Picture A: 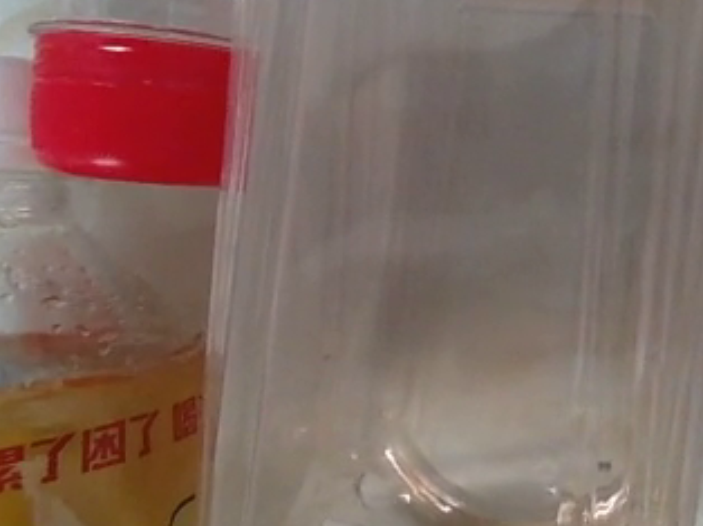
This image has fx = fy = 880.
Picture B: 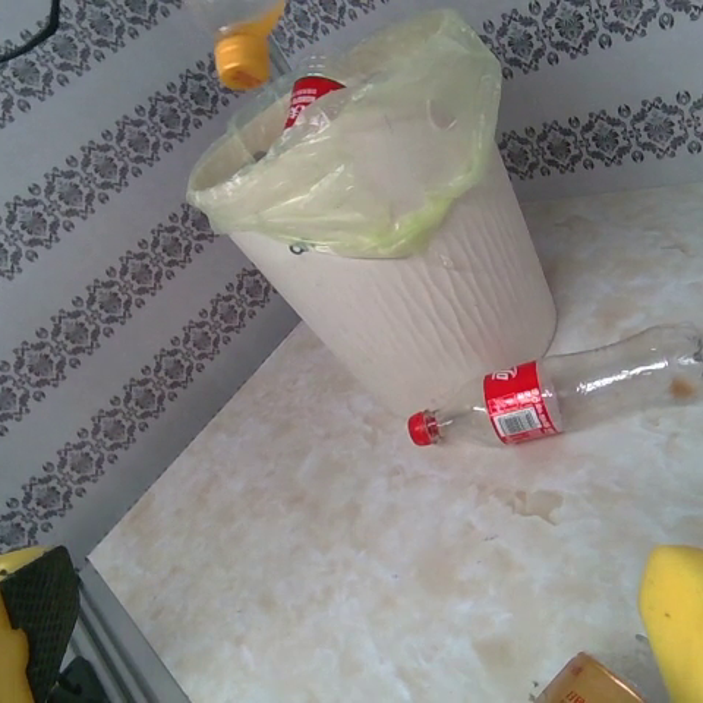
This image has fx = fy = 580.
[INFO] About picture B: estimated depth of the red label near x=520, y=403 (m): 0.45
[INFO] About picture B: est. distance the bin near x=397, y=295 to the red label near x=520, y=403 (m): 0.13
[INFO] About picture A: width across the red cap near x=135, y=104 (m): 0.02
